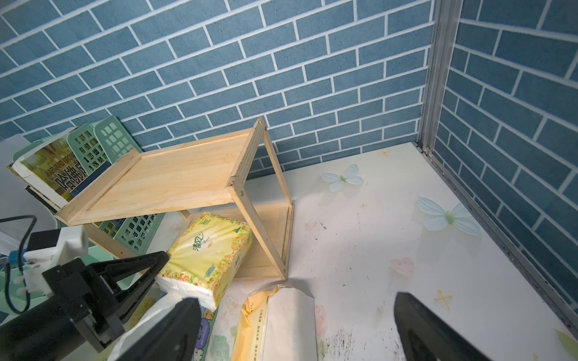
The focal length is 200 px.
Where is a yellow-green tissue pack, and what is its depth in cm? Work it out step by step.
Pixel: (207, 252)
Endpoints: (175, 241), (235, 273)
Apparent size = sqrt((235 - 175)^2 + (273 - 241)^2) = 68 px
Actual size: about 10.6 cm
Depth = focal length * actual size / apparent size = 200 * 10.6 / 68 = 31.2 cm
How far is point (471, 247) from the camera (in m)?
0.35
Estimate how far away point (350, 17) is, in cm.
42.7
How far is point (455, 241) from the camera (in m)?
0.37
